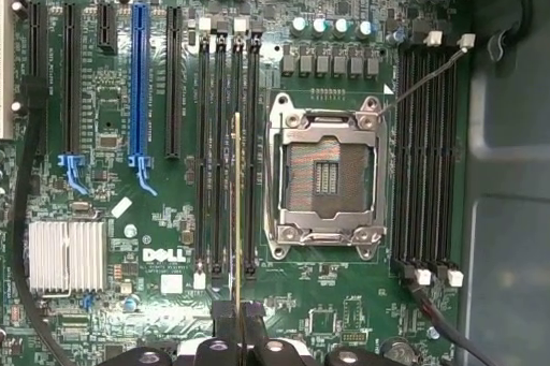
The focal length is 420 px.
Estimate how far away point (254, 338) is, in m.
0.121
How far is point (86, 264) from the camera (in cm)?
25.8
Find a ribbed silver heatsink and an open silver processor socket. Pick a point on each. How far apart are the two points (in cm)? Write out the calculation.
Ribbed silver heatsink: pixel (68, 255), depth: about 25.7 cm
Open silver processor socket: pixel (327, 175), depth: about 26.5 cm
Gap in the image plane: about 16.7 cm
Depth gap = 26.5 - 25.7 = 0.8 cm
Total distance = sqrt(gap in the image plane^2 + depth gap^2) = sqrt(16.7^2 + 0.8^2) = 16.7 cm
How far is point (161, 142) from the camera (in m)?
0.262
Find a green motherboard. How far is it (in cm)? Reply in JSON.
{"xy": [125, 96], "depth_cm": 26.0}
